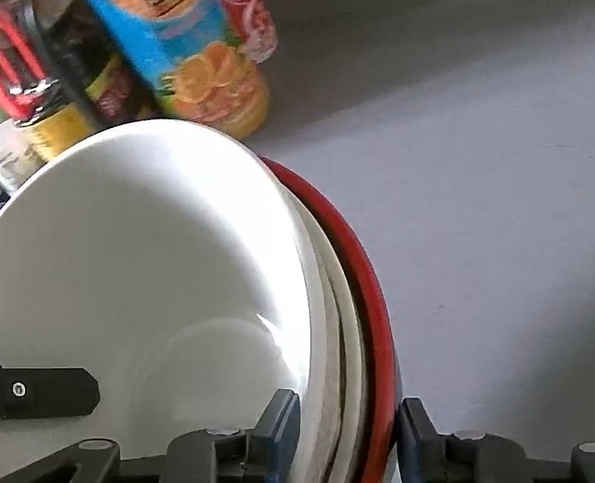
How far into the scene is the spot at pixel <121, 398>, counting from the camera in millimetres? 204 mm
Is the spot at pixel <296, 9> farther from the camera than the spot at pixel <72, 191>? yes
Which is closer: the spot at pixel <66, 111>, the spot at pixel <230, 156>? the spot at pixel <230, 156>
What's the range from the camera to the spot at pixel <367, 99> in millimetres? 458 mm
the depth at the spot at pixel <150, 314> in millimetres? 207 mm
What is the true 3D distance from the spot at pixel <121, 398> to the spot at pixel <367, 99> in millimetres? 329 mm
How far is the spot at pixel <150, 314> located from the spot at pixel <66, 111> in millimetres? 285 mm
